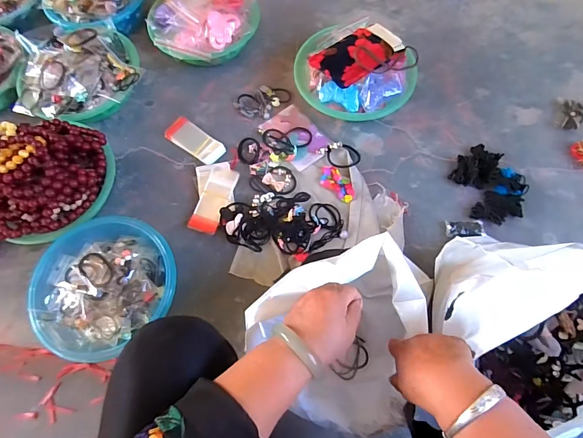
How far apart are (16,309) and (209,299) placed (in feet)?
1.158

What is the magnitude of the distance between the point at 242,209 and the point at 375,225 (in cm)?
24.9

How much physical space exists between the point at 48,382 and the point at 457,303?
33.28 inches

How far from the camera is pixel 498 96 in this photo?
772 mm

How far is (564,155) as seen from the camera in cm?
70.9

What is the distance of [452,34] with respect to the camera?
33.64 inches

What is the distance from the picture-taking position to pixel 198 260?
2.161 ft

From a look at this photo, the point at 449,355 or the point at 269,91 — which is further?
the point at 269,91

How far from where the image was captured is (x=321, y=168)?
0.713 metres

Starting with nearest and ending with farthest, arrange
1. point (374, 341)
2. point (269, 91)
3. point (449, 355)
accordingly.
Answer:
point (449, 355) < point (374, 341) < point (269, 91)

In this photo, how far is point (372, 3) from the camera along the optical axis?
87.5 cm

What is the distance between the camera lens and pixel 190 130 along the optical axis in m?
0.760

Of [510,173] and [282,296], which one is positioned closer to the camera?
[282,296]

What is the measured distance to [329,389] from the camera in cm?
51.7

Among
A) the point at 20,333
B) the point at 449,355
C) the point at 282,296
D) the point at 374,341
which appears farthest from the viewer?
the point at 20,333

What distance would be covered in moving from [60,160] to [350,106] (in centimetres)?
52.7

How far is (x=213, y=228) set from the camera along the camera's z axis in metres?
0.671

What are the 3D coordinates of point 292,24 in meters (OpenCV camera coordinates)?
(0.004, -0.448, 0.838)

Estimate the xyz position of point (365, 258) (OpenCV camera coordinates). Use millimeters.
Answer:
(101, 54, 496)

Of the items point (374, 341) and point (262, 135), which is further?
point (262, 135)

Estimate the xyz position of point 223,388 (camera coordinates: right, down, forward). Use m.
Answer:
(-0.063, 0.157, 0.338)

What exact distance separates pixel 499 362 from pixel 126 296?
1.784ft

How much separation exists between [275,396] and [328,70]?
534 millimetres
